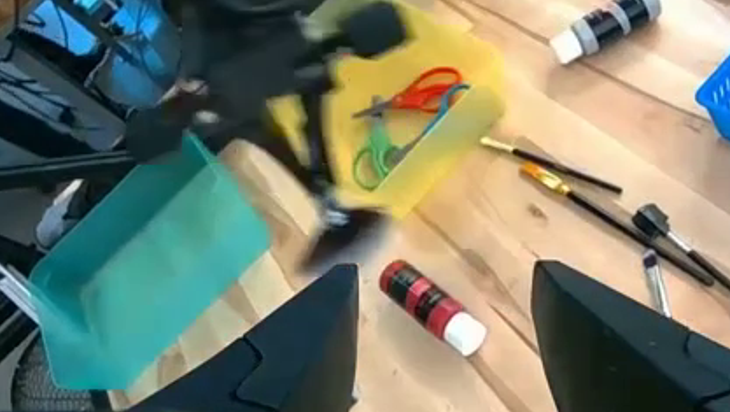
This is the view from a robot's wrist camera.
distance camera the surface at (477, 163)
Answer in cm. A rough figure will do. Answer in a sentence. Answer: The camera sees the surface at (477, 163) at a depth of 53 cm.
Taking the surface at (196, 386) as the reference, how far behind it is the surface at (359, 407) in depth? Answer in cm. A rough figure will do. Answer in a sentence. Answer: The difference in camera distance, the surface at (359, 407) minus the surface at (196, 386), is 42 cm.
Give me the depth of the surface at (517, 328). Answer in cm. A rough figure will do. Answer in a sentence. Answer: The z-distance from the camera to the surface at (517, 328) is 44 cm.
Say the depth of the surface at (473, 388). Answer in cm. A rough figure will do. Answer in a sentence. Answer: The distance from the camera to the surface at (473, 388) is 44 cm.
I'd like the distance from the camera to the surface at (377, 9). Answer in cm. A rough figure will do. Answer in a sentence. Answer: The distance between the lens and the surface at (377, 9) is 34 cm.
Tell me if the surface at (14, 18) is nearer to the camera than 300 cm. Reply YES or NO. Answer: YES.
Distance between the surface at (14, 18) and the surface at (517, 328) please
Answer in cm. A rough figure will do. Answer in a sentence. Answer: The estimated distance from the surface at (517, 328) to the surface at (14, 18) is 153 cm.
